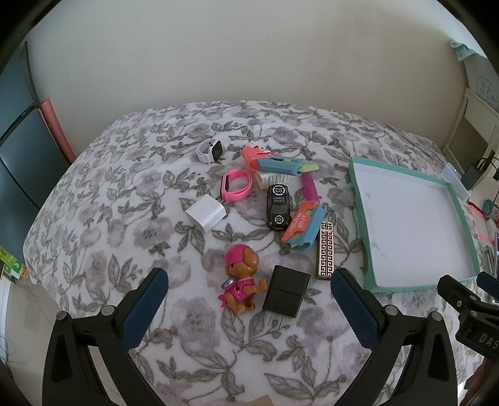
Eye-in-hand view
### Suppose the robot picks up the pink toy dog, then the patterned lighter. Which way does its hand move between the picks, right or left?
right

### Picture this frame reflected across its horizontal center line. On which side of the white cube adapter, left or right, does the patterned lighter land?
right

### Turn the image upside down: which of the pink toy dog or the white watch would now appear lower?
the white watch

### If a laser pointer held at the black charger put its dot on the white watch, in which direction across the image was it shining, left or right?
left

